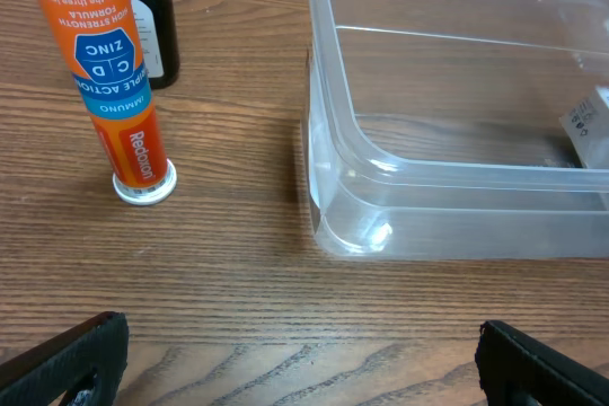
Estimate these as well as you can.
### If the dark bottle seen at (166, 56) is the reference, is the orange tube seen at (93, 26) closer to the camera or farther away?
Closer.

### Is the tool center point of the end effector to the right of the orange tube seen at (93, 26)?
Yes.

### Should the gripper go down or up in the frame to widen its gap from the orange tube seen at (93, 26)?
Down.

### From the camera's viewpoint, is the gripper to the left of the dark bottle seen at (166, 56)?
No.

